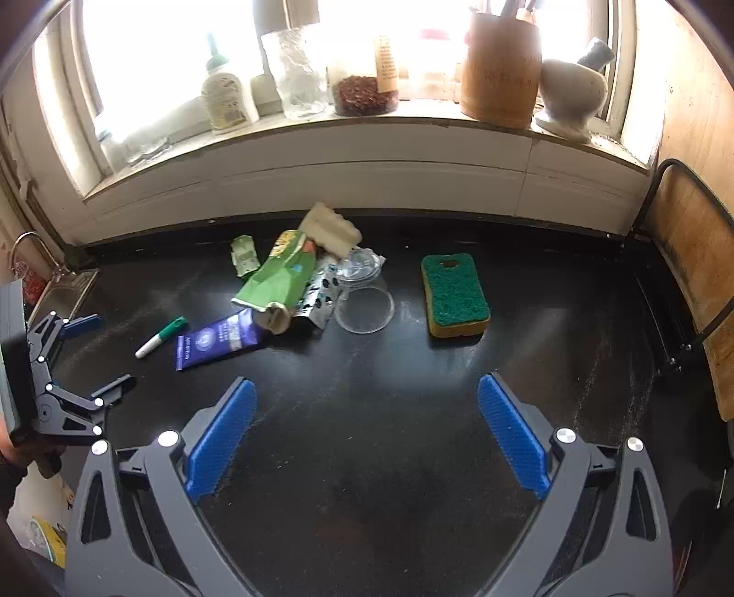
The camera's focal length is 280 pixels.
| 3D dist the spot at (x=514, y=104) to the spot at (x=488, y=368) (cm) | 29 |
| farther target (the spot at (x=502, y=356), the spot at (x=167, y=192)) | spot at (x=167, y=192) |
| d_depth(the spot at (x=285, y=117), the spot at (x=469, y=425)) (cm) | 8 |
